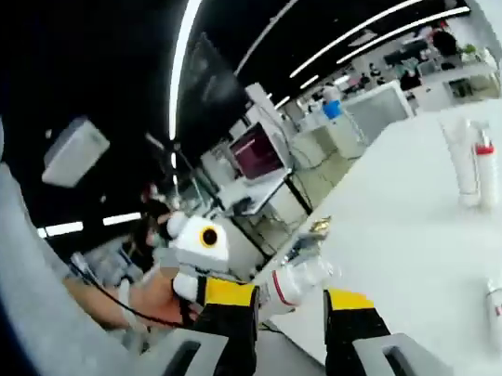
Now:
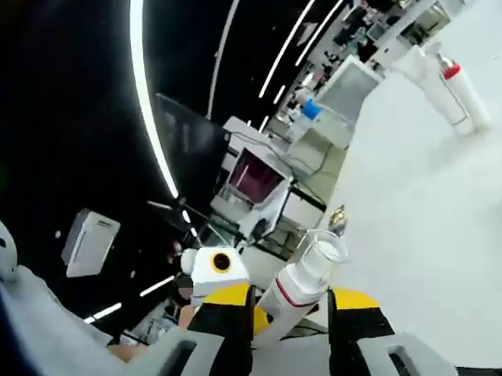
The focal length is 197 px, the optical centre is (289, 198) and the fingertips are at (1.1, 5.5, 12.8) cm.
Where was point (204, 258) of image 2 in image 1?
[195, 229]
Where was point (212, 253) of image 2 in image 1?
[203, 227]
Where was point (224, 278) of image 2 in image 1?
[207, 254]
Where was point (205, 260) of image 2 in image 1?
[196, 231]
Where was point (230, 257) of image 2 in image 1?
[218, 234]
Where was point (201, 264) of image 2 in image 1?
[190, 233]
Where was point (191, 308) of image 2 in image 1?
[167, 272]
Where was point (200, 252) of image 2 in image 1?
[192, 221]
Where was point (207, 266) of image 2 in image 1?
[196, 238]
